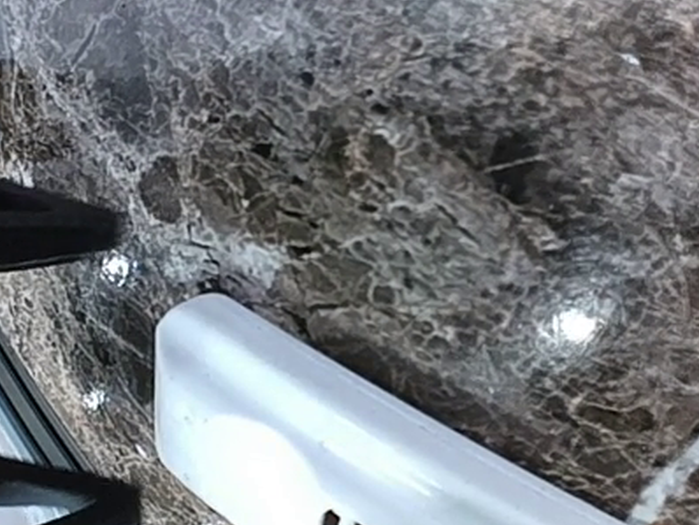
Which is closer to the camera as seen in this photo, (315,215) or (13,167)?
(315,215)

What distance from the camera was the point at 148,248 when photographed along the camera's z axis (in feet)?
0.47

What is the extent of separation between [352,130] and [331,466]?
0.06 m

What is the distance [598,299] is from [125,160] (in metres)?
0.11

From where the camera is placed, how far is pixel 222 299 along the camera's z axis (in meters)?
0.12

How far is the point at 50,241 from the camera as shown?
0.332 ft

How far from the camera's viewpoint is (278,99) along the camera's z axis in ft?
0.35

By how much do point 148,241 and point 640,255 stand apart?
11.1 cm

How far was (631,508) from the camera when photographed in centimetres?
8.3

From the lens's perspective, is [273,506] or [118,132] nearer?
[273,506]

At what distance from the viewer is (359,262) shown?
0.10 meters

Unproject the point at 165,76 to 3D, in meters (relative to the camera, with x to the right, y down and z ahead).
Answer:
(-0.040, -0.041, 0.123)

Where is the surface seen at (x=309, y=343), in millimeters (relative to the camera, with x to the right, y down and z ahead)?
(-8, 16, 116)

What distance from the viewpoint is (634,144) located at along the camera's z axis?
72 mm

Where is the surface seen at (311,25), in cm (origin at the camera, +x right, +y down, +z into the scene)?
(-0.7, -4.1, 9.7)

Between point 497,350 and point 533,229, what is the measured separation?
0.067 feet

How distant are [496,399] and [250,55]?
0.08 metres

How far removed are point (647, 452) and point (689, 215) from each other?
36 mm

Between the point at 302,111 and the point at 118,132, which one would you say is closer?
the point at 302,111

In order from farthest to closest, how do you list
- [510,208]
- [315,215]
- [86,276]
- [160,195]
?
1. [86,276]
2. [160,195]
3. [315,215]
4. [510,208]

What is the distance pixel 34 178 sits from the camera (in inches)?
6.90

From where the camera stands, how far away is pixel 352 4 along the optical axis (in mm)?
92

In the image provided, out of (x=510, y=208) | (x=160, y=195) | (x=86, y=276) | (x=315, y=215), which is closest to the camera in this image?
(x=510, y=208)
